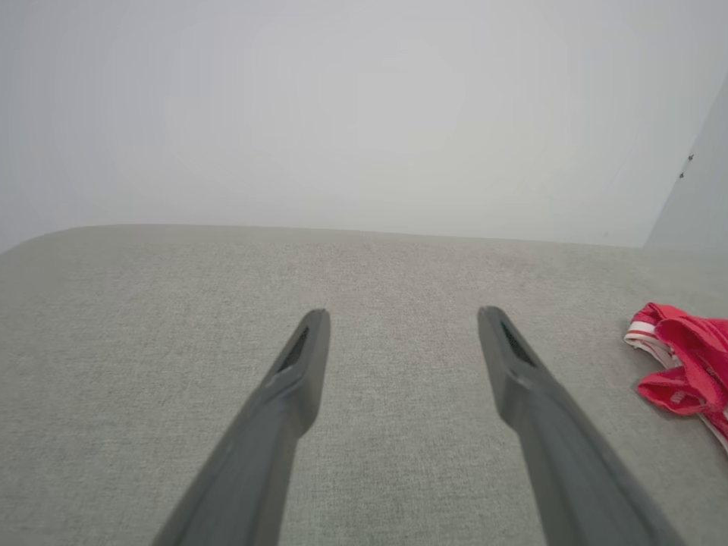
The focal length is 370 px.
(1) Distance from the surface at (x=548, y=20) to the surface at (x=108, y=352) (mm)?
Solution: 660 mm.
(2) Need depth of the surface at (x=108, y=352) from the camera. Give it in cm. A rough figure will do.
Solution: 28 cm.
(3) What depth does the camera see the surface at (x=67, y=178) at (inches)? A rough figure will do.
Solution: 23 in.
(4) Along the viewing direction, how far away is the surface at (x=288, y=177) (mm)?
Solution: 605 mm.
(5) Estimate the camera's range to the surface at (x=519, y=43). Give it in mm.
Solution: 517 mm.
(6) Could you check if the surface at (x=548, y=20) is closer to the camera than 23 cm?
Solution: No.
